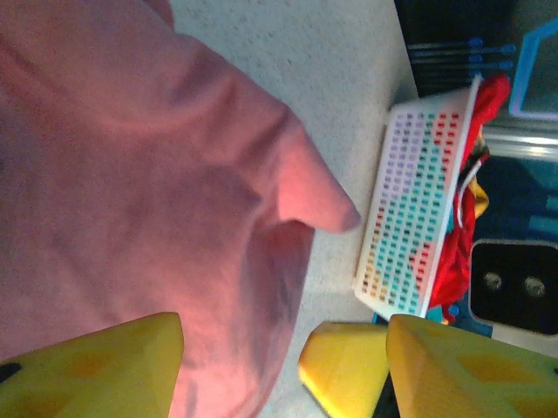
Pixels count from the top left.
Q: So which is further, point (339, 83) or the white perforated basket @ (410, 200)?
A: the white perforated basket @ (410, 200)
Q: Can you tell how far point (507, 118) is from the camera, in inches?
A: 23.7 in
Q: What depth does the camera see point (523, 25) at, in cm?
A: 40.3 cm
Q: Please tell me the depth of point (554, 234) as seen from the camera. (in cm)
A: 60.2 cm
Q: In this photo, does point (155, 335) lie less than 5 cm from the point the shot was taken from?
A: nope
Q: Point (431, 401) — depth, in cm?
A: 6.8 cm
